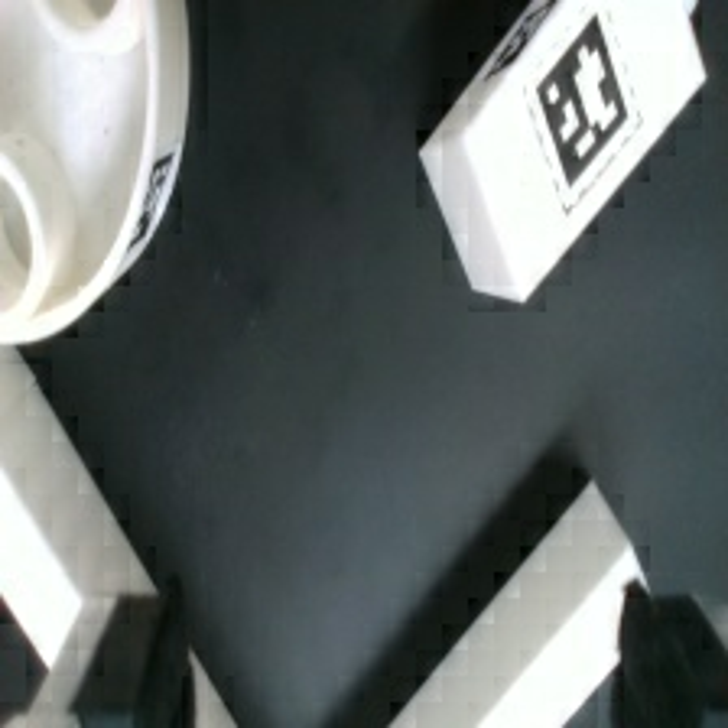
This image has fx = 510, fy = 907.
Camera distance of pixel (375, 485), in centimetres?

Estimated at 20.2 cm.

How far from the camera would you say the tagged leg at (547, 147) is, in centimetres?

14.9 cm.

Camera distance of pixel (482, 242), in centimetres?

Its depth is about 16.4 cm.

For pixel (628, 528) and pixel (144, 154), how much farther from the camera is the first, in centimetres?

6.1 cm, approximately.

What's the camera depth reading for the round seat at (60, 164), in centimetres?

Its depth is about 17.0 cm.

Could you check which is nearer to the camera, pixel (242, 667) or pixel (550, 186)?

Pixel (550, 186) is closer.

The round seat at (60, 164) is how far from the tagged leg at (547, 147), in centimetres?

Just about 15.5 cm.

